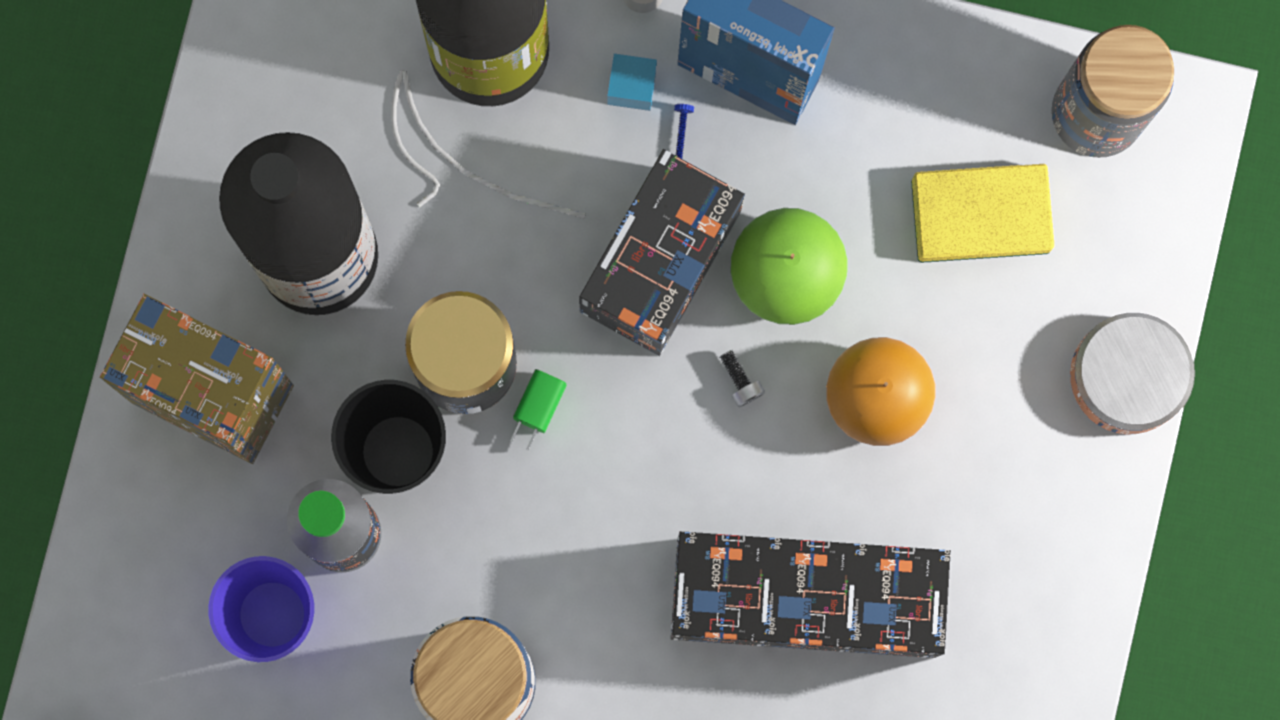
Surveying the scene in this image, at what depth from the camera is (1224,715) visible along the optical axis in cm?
305.7

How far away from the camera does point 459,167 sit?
2382 mm

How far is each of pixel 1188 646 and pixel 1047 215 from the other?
2.709ft

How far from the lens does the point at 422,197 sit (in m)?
2.383

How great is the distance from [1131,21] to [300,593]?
3.906ft

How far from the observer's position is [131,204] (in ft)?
10.201

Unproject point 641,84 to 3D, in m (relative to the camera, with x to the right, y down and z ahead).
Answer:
(0.001, -0.198, 2.363)

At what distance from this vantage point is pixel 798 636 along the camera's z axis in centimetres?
227.2

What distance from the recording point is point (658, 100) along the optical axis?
2394 millimetres

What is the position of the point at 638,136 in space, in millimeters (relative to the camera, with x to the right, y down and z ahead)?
(-1, -163, 2390)

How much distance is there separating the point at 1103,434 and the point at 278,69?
65.4 centimetres

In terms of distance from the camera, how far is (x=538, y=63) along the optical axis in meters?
2.343

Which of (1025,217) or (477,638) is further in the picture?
(1025,217)

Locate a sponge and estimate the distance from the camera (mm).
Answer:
(982, 213), 2360 mm

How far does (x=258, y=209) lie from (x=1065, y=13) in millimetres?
1250

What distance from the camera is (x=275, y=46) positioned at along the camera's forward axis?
239.6 centimetres

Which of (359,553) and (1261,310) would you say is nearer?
(359,553)

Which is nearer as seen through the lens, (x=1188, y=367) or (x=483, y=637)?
(x=483, y=637)

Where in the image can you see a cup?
(388, 436)
